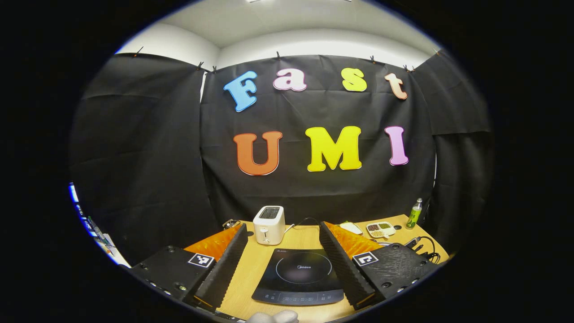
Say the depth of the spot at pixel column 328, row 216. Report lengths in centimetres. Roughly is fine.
83 cm
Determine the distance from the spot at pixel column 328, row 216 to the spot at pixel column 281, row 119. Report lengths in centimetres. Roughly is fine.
76 cm
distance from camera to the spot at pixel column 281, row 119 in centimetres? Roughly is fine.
87 cm
